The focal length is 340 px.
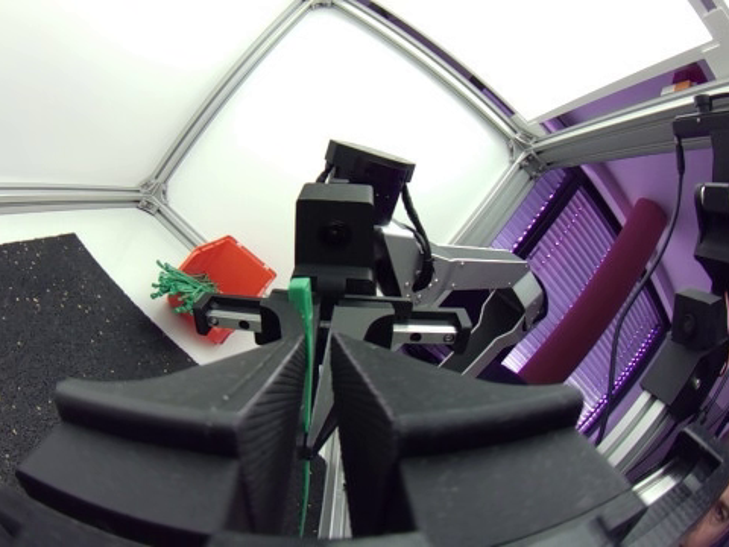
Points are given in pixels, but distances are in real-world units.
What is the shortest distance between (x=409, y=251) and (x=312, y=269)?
11.3 centimetres

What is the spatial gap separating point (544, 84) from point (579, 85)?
92 millimetres

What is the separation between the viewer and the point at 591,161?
1.959 ft

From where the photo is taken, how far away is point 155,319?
492mm

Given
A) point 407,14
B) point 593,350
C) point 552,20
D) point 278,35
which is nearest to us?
point 552,20

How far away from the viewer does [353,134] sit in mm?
796

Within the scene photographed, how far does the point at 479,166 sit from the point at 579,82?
37.2 cm

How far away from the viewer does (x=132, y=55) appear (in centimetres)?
41.5

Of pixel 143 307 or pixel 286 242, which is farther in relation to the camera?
pixel 286 242

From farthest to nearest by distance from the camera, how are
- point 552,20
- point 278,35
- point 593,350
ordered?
point 593,350
point 278,35
point 552,20

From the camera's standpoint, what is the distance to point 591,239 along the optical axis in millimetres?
2594

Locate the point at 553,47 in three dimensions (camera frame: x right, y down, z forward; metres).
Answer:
(0.356, -0.384, 0.448)

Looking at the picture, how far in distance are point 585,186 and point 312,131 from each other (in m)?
2.629

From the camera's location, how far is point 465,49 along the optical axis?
0.635 metres

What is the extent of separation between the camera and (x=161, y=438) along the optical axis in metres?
0.036

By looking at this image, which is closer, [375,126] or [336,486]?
[336,486]

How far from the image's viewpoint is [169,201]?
31.78 inches

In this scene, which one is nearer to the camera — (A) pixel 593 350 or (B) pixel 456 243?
(B) pixel 456 243

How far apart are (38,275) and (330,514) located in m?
0.528

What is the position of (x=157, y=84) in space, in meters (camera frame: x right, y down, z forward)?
(-0.418, -0.389, 0.535)

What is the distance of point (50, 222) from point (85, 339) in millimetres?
277

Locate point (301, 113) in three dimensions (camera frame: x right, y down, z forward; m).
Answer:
(-0.150, -0.398, 0.779)

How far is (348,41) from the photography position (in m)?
0.744
